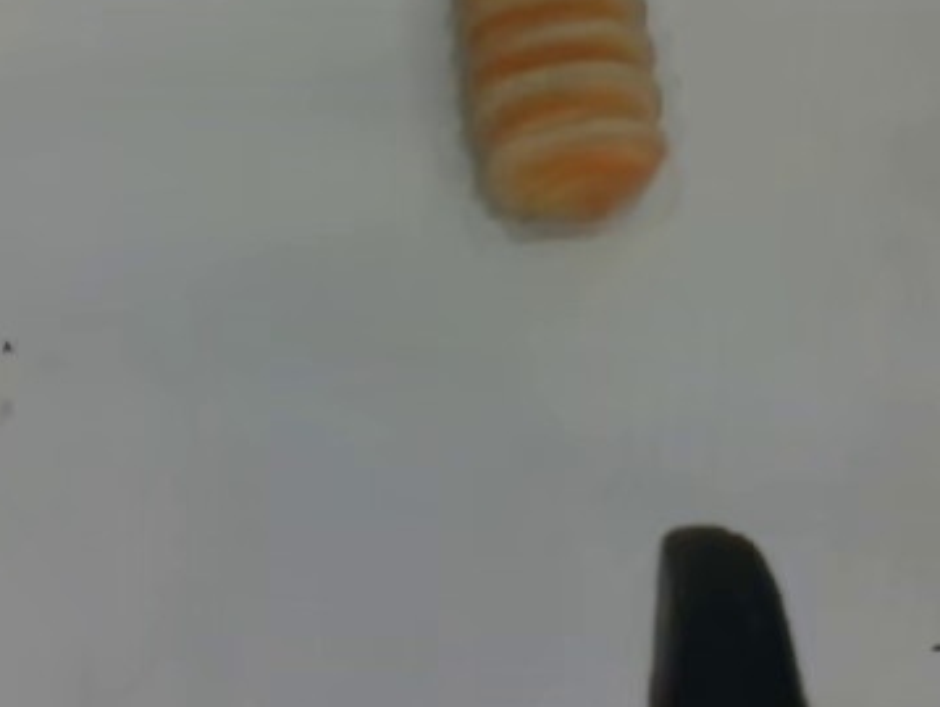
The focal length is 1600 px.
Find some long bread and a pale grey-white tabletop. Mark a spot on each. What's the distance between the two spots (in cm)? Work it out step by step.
Long bread: at (557, 27), depth ≈ 52.3 cm
Pale grey-white tabletop: at (72, 416), depth ≈ 49.9 cm
Gap in the image plane ≈ 19.6 cm
Depth gap = 52.3 - 49.9 = 2.4 cm
Total distance = √(gap in the image plane² + depth gap²) = √(19.6² + 2.4²) = 19.7 cm
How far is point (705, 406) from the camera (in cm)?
51.2
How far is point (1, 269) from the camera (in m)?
0.519
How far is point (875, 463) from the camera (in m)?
0.507
